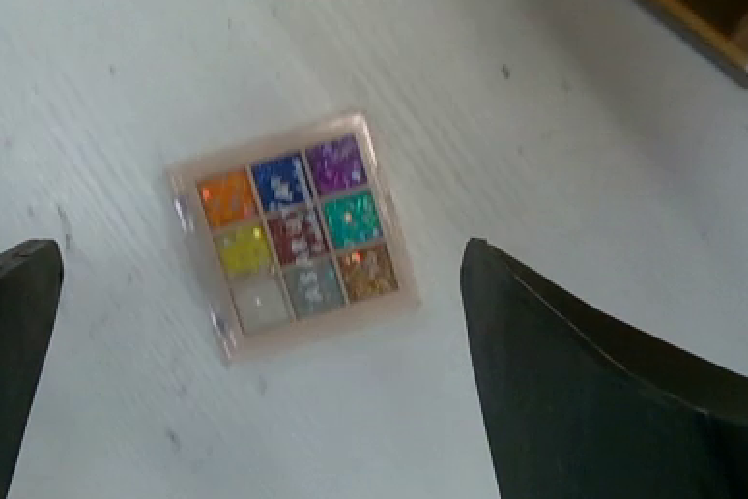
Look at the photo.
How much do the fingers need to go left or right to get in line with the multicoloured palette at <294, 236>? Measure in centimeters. 0.7 to the right
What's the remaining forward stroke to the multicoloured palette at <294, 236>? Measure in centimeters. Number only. 6.8
